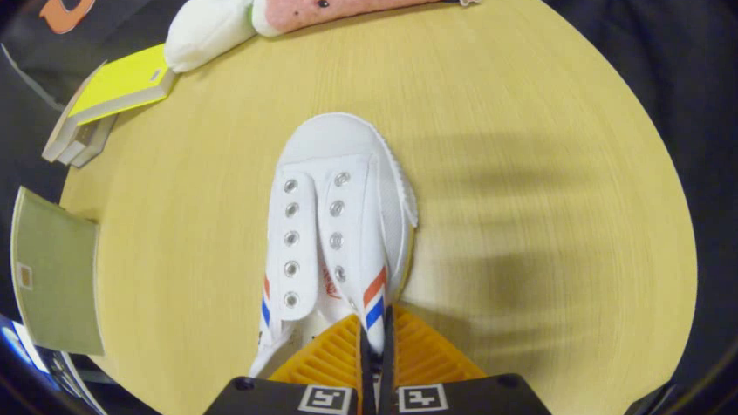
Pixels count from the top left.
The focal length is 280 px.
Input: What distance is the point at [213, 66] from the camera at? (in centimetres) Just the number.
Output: 35.1
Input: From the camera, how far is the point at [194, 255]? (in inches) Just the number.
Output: 8.8
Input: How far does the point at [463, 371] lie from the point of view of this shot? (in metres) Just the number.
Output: 0.083
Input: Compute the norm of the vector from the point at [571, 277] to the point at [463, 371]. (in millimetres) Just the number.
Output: 111
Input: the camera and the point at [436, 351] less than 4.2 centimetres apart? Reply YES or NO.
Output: NO
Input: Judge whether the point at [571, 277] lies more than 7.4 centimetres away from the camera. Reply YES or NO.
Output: YES
